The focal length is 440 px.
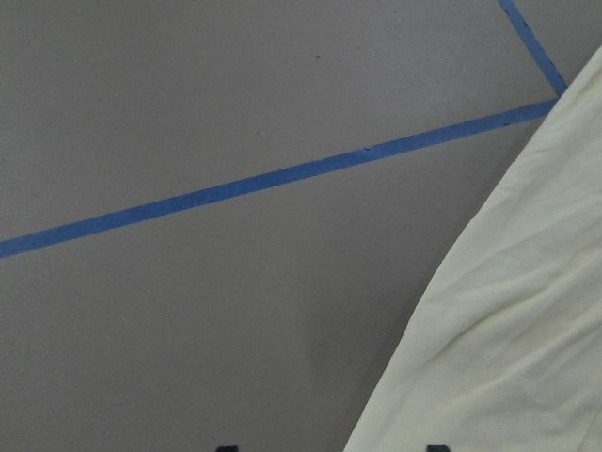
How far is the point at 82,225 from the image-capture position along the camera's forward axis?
0.811ft

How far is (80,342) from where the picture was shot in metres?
0.22

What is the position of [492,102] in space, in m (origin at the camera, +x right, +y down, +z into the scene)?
(0.121, -0.080, 0.277)

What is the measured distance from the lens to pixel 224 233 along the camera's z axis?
0.803 ft

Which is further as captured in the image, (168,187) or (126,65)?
(126,65)

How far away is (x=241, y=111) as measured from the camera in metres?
0.28

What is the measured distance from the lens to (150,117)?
0.27 meters

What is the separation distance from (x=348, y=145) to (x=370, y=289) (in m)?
0.09

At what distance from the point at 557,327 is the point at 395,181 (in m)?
0.11

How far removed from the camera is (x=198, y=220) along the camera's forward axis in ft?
0.81

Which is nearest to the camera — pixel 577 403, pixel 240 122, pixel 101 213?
pixel 577 403

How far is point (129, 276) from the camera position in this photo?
23.6 centimetres

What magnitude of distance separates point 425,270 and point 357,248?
3.8cm

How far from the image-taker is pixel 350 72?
0.29 m

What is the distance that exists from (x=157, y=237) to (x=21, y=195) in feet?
0.29

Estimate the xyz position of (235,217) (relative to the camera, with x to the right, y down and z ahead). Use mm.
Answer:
(-37, -6, 248)

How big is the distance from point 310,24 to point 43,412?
0.28m

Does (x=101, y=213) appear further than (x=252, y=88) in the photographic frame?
No

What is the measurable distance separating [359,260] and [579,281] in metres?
0.11

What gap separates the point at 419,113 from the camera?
0.27 m

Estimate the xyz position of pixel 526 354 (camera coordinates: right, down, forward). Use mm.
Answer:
(110, 62, 214)

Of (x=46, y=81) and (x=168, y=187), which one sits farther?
(x=46, y=81)

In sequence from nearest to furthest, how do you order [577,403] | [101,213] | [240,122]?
[577,403]
[101,213]
[240,122]
